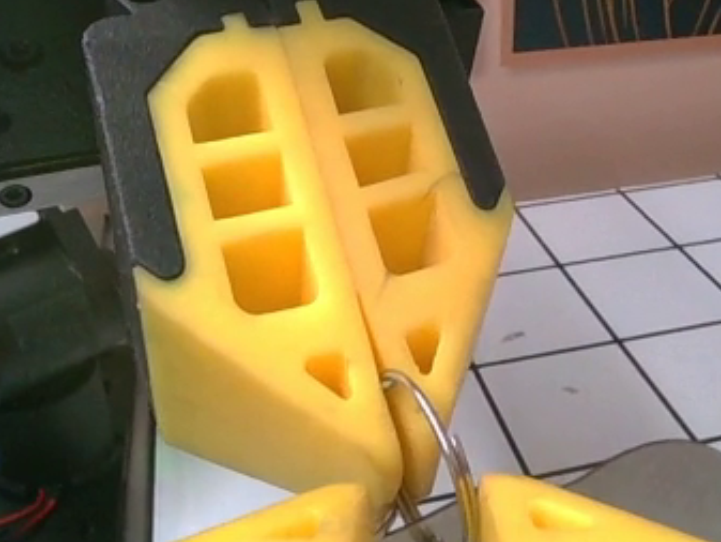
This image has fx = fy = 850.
- 3D distance between point (x=439, y=371) and point (x=670, y=236) (cm): 61.5
- 3D distance between point (x=660, y=1) and point (x=670, y=277) (cm): 28.5
- 3D distance between point (x=495, y=131) and point (x=664, y=230) (cm): 18.5
- farther from camera (point (x=495, y=131) vs point (x=670, y=277)): point (x=495, y=131)
- point (x=664, y=230) camera range (cm): 67.8
